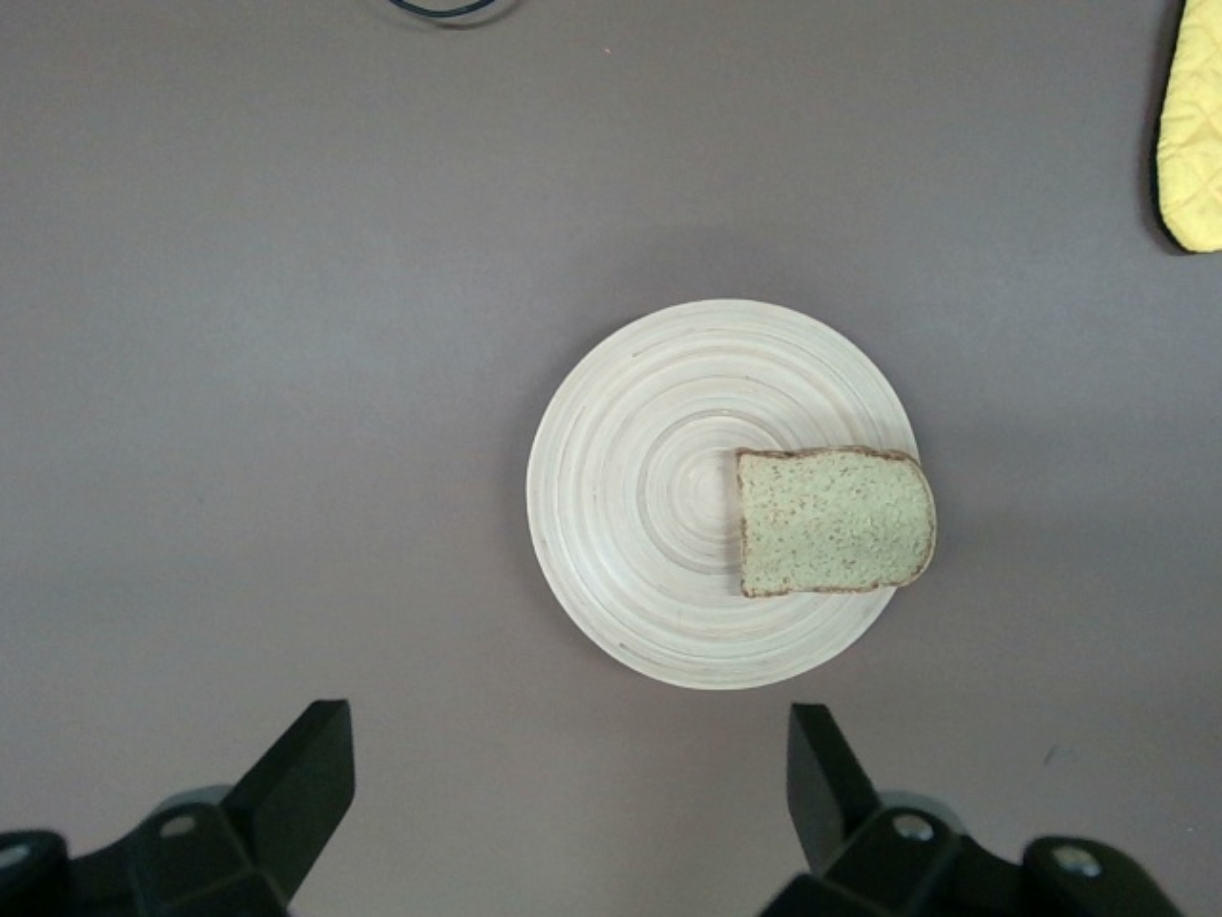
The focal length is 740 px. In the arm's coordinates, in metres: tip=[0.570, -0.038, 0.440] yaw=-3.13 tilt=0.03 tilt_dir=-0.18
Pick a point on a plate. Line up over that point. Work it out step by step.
Plate: at (631, 472)
Spot straight below the gripper: (619, 499)
Offset right in the image ~ 0.010 m
Offset up in the image ~ 0.021 m
Image right, in the arm's axes = (cos(yaw), sin(yaw)) = (cos(-3.13), sin(-3.13)) = (-1.000, -0.012)
Image up, in the arm's axes = (-sin(yaw), cos(yaw)) = (0.012, -1.000)
Move = offset right * image right + offset up * image up = 0.010 * (-1.000, -0.012) + 0.021 * (0.012, -1.000) = (-0.010, -0.021) m
Target = tip + move = (0.570, -0.038) + (-0.010, -0.021) = (0.560, -0.059) m
Length of the move = sqrt((-0.010)**2 + (-0.021)**2) = 0.023 m
Lined up before the move (within 0.02 m)? 0.023 >= 0.02, so no
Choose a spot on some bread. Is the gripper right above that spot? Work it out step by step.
Bread: at (837, 520)
Spot straight below the gripper: (619, 499)
Offset right in the image ~ 0.165 m
Offset up in the image ~ -0.015 m
Image right, in the arm's axes = (cos(yaw), sin(yaw)) = (cos(-3.13), sin(-3.13)) = (-1.000, -0.012)
Image up, in the arm's axes = (-sin(yaw), cos(yaw)) = (0.012, -1.000)
Move = offset right * image right + offset up * image up = 0.165 * (-1.000, -0.012) + (-0.015) * (0.012, -1.000) = (-0.165, 0.013) m
Target = tip + move = (0.570, -0.038) + (-0.165, 0.013) = (0.405, -0.025) m
Length of the move = sqrt((-0.165)**2 + 0.013**2) = 0.166 m
Lined up (within 0.02 m)? 0.166 >= 0.02, so no
